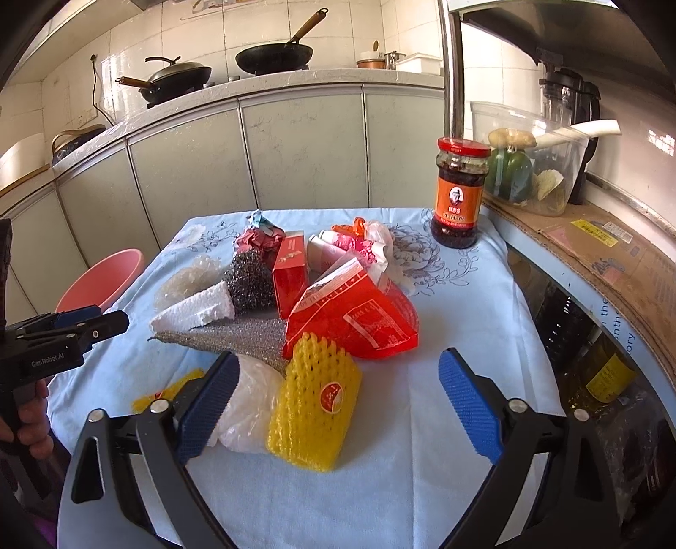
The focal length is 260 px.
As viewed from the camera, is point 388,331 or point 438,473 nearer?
point 438,473

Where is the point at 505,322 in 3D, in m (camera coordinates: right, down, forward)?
(0.156, 0.042, 0.207)

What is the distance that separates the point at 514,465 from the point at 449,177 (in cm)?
28.9

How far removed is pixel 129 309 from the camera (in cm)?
25.7

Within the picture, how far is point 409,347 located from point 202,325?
0.589 ft

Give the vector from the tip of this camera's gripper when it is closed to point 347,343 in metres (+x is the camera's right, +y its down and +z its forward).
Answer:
(0.005, 0.011, 0.057)

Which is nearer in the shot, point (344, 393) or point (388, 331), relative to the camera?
point (344, 393)

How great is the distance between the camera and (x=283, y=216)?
0.400 metres

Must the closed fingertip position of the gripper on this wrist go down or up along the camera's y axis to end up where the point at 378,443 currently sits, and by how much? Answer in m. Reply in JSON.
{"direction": "down", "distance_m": 0.070}

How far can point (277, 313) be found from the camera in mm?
244

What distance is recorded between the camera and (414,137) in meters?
0.822

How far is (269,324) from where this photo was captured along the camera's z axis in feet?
0.727

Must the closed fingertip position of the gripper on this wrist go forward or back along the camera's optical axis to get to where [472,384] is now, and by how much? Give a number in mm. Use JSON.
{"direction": "back", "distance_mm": 50}

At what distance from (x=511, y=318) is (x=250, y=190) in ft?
2.613

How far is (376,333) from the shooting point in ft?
0.596

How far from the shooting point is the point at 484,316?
220mm

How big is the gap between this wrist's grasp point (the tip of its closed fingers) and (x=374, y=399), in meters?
0.068

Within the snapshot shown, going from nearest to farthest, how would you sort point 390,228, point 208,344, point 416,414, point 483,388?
point 483,388 → point 416,414 → point 208,344 → point 390,228

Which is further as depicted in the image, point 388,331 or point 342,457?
point 388,331

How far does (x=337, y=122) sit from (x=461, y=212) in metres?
0.632

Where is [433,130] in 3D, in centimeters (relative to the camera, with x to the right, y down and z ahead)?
(35.5, -55.6, 82.0)

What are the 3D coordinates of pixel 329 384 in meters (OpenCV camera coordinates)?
(-0.005, 0.062, 0.142)

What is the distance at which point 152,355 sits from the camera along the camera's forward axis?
204mm

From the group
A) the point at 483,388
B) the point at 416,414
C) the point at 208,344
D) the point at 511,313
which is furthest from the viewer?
the point at 511,313

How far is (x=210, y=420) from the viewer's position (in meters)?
0.076

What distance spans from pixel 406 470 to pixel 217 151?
0.853 m

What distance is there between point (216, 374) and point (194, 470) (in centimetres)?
11.5
